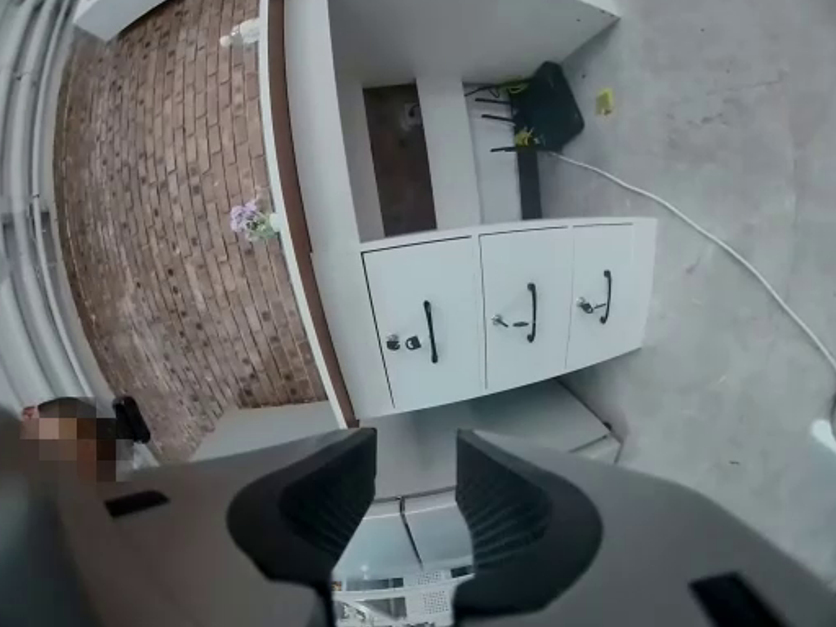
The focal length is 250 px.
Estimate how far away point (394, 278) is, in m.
0.38
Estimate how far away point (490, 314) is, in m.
0.42
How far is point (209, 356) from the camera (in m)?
0.93
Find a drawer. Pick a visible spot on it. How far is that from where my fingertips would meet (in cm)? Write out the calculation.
Where the fingertips would meet: at (399, 425), depth ≈ 10.7 cm
Drawer: at (425, 289), depth ≈ 39.5 cm
Ahead = object depth - fingertip depth = 39.5 - 10.7 = 28.8 cm
Right of the fingertips ≈ 2.4 cm
Down from the fingertips ≈ -8.5 cm
Distance = √(ahead² + right² + down²) = √(28.8² + 2.4² + (-8.5)²) = 30.1 cm
